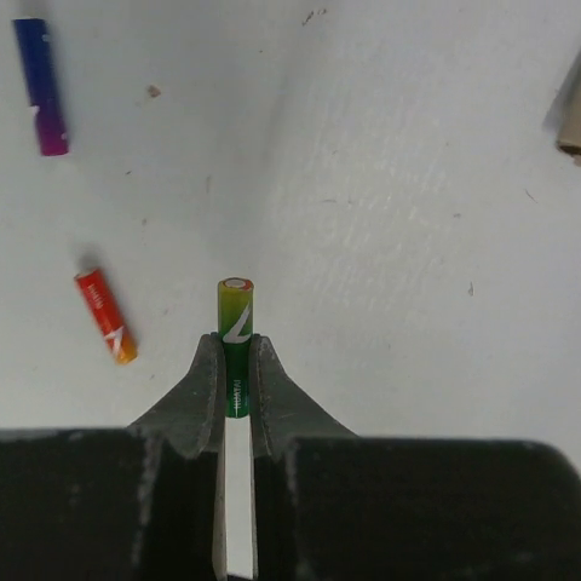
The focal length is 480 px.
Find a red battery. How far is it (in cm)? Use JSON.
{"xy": [91, 283], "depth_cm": 19.0}
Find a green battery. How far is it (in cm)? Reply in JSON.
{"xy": [234, 291], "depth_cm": 12.8}
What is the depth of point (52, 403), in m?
0.228
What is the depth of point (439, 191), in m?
0.178
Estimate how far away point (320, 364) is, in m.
0.214
